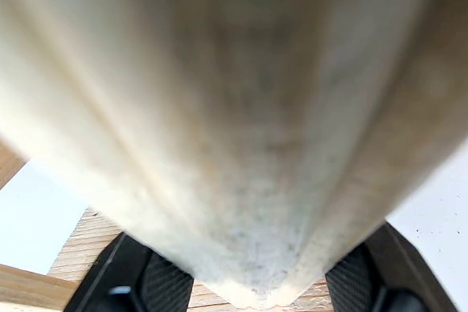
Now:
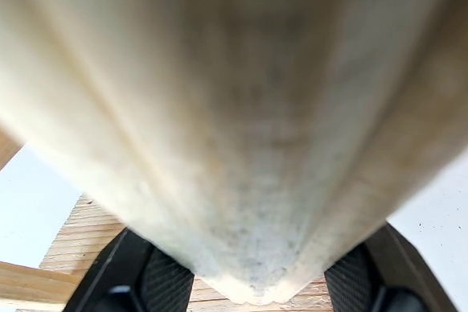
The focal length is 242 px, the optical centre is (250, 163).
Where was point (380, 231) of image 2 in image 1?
on the gripper
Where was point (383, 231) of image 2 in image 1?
on the gripper
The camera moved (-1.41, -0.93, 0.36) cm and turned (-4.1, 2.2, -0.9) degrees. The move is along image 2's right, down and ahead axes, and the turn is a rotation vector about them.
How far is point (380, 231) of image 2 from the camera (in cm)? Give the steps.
In image 1: it moves with the camera, so can't triangulate
Depth by eye ≈ 6.3 cm
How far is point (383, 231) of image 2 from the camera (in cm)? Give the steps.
In image 1: it moves with the camera, so can't triangulate
Depth by eye ≈ 6.3 cm
